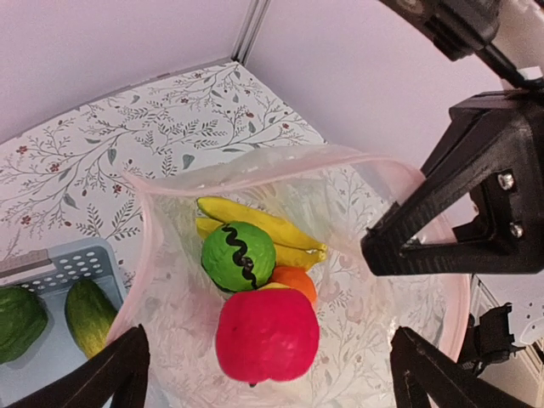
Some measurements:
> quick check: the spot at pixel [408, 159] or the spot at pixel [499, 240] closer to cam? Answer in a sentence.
It looks like the spot at pixel [499, 240] is nearer.
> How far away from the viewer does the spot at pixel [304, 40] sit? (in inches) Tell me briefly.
Looks like 21.6 in.
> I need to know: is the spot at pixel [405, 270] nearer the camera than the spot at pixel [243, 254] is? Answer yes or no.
yes
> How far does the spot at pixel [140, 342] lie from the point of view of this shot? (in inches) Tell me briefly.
Around 3.4 in.
